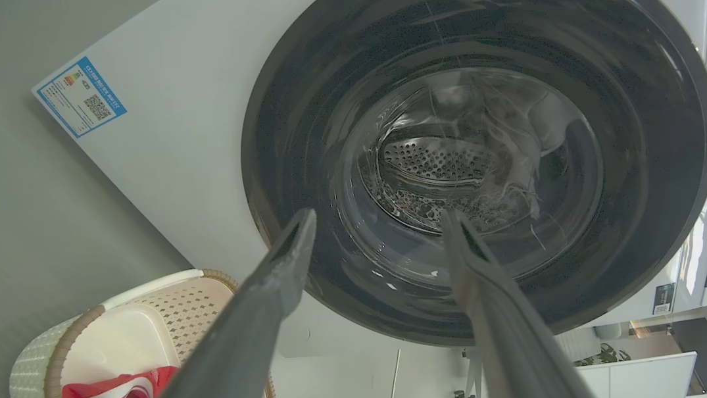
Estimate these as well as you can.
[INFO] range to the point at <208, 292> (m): 0.45
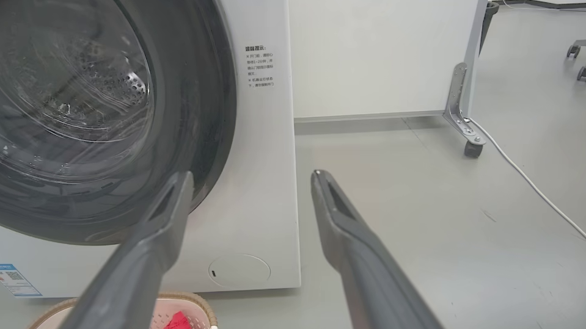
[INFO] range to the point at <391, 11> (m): 0.90
